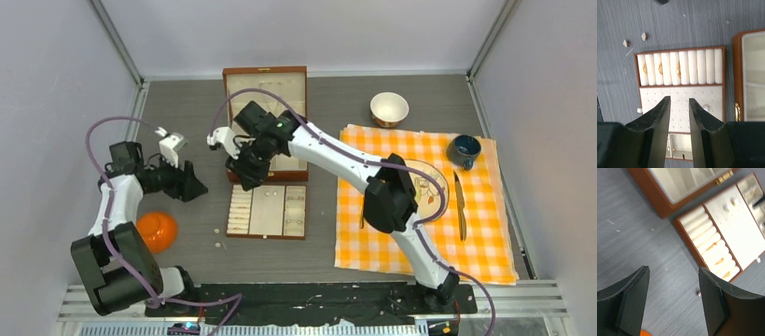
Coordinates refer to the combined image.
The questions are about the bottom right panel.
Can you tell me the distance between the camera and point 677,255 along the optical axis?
25.1cm

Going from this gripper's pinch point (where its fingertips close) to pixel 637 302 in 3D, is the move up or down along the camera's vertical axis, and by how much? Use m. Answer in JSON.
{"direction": "down", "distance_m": 0.020}

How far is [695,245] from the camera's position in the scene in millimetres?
241

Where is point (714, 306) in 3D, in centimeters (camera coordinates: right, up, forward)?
(2.2, -3.7, 9.3)

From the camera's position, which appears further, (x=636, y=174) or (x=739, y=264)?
(x=739, y=264)

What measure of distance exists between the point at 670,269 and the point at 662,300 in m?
0.055

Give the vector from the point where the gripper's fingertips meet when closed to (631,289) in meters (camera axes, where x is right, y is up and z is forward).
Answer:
(-0.024, -0.006, -0.060)

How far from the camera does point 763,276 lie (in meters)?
0.323

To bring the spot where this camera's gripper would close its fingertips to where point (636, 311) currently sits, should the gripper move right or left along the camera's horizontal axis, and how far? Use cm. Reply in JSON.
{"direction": "left", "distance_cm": 2.5}

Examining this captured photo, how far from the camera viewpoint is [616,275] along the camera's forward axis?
213 millimetres

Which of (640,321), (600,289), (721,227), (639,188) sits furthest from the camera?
(721,227)

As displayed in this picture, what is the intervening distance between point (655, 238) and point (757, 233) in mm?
213

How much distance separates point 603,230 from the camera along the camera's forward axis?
0.686 feet

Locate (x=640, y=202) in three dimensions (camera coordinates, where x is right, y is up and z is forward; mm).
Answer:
(-69, 85, 232)

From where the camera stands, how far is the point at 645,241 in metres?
0.231

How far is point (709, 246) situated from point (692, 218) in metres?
0.058

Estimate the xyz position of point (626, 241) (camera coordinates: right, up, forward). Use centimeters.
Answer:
(-8.9, 1.7, 22.1)

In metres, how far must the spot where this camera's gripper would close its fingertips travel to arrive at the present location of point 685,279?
0.111

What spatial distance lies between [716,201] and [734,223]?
5.5 centimetres

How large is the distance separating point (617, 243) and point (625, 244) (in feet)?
0.042

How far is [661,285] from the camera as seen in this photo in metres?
0.237

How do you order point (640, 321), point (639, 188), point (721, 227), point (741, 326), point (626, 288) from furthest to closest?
point (721, 227) → point (639, 188) → point (640, 321) → point (626, 288) → point (741, 326)

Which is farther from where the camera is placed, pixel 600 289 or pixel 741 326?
pixel 600 289

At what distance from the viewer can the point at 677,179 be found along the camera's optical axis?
252 millimetres

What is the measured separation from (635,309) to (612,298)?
39 millimetres

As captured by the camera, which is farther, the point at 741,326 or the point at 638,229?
the point at 638,229

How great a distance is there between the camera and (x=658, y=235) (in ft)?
0.786
